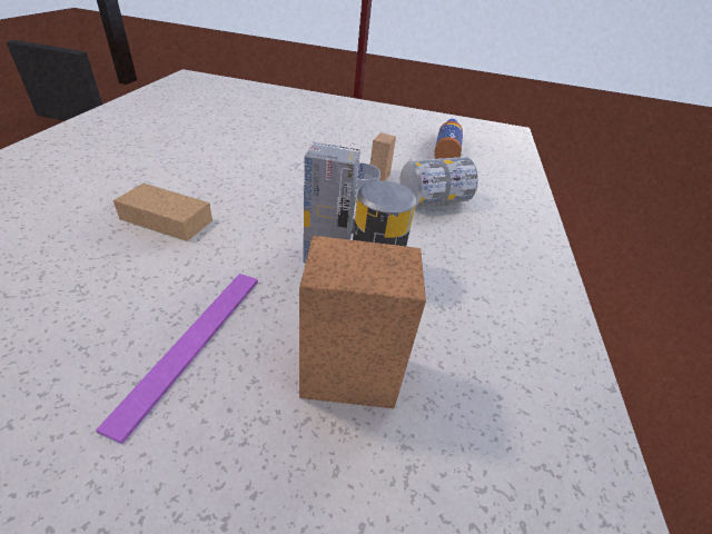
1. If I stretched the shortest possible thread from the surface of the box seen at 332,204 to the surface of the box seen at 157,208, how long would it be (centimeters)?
15.1
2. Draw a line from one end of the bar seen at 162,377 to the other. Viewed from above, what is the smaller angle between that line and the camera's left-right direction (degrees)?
71
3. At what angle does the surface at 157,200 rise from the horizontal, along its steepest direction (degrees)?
0
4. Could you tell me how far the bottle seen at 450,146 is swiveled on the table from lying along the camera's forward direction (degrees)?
9
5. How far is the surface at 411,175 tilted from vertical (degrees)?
1
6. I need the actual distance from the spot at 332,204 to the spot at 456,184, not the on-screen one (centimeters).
25.9
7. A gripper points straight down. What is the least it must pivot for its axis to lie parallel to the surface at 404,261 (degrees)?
90
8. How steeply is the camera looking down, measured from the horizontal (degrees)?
40
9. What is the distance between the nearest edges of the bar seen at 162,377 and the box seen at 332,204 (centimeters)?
6.7
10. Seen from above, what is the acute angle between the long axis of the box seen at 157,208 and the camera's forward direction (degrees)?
75
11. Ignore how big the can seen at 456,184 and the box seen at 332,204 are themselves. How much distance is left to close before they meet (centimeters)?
15.1
